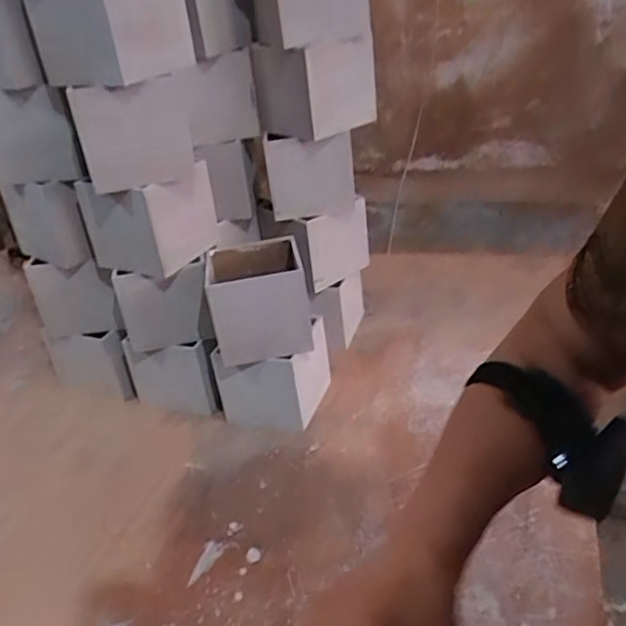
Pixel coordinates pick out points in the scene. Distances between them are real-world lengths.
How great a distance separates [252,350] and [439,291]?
1.437 feet

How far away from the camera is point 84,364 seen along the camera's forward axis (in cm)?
83.1

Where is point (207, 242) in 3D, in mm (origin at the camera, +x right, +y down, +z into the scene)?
(-141, -94, 805)

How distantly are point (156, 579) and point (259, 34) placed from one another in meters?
0.621

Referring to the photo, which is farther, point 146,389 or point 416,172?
point 416,172

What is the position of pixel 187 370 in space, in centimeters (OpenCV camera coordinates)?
(-16.4, 7.6, 79.0)

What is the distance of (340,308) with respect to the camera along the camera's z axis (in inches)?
34.46

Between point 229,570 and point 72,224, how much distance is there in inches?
18.22

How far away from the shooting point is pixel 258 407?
808 millimetres

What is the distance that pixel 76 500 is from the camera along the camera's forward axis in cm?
69.8

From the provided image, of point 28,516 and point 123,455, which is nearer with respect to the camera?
point 28,516

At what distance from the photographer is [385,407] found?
784mm

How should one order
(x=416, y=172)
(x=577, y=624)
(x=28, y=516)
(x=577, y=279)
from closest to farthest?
1. (x=577, y=279)
2. (x=577, y=624)
3. (x=28, y=516)
4. (x=416, y=172)

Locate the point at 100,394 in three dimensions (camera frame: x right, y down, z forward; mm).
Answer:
(-295, 113, 837)

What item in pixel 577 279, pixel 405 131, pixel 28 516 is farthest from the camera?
pixel 405 131

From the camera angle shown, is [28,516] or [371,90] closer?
[28,516]

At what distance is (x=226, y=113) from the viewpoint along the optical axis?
80.6 cm

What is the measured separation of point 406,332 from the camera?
93.7 cm

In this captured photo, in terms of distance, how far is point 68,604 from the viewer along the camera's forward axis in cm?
58.3

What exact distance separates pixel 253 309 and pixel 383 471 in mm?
234

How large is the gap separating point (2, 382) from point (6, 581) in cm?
40.5

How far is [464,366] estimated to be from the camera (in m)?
0.847

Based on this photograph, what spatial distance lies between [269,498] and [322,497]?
59mm
